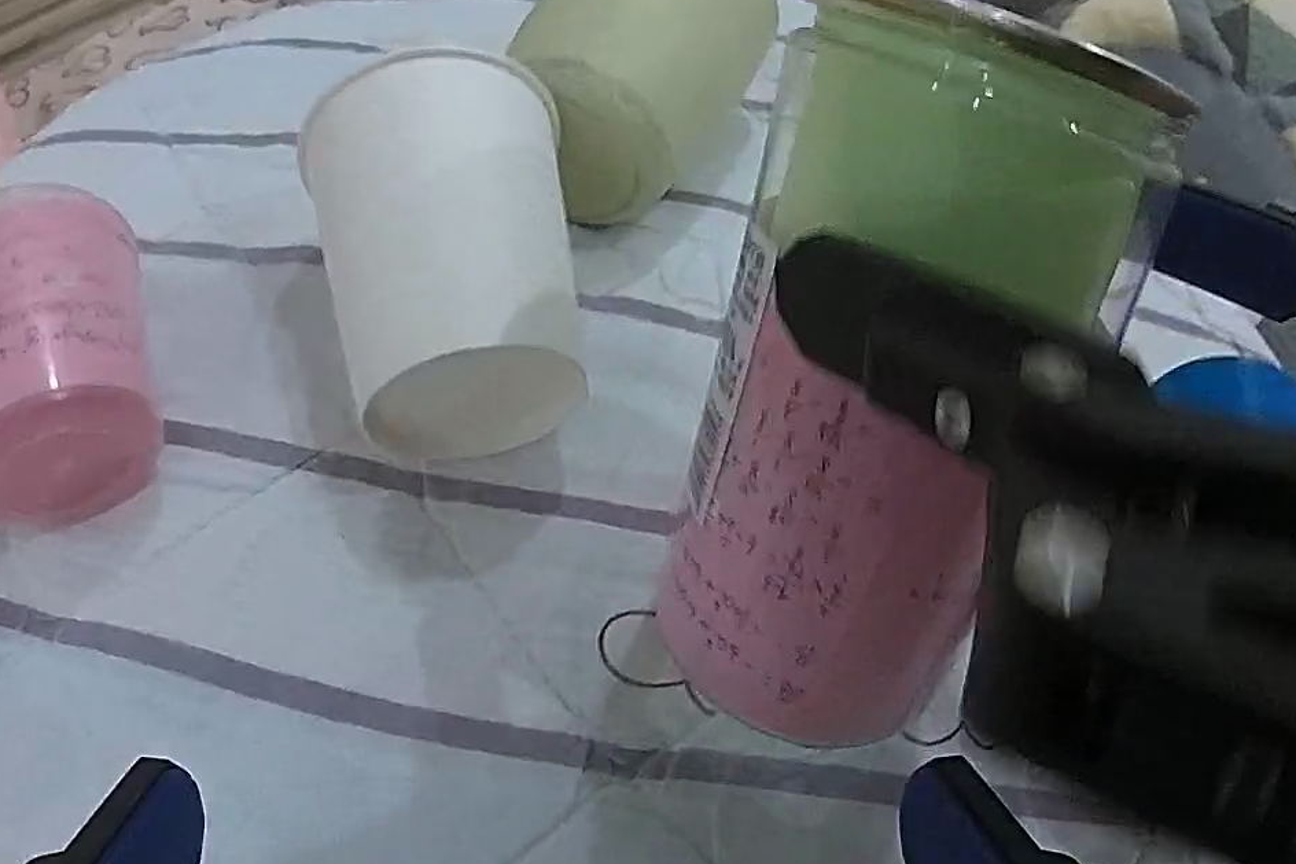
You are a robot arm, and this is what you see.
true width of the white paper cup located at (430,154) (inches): 2
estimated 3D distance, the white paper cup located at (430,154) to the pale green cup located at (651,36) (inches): 4
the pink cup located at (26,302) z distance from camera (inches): 7
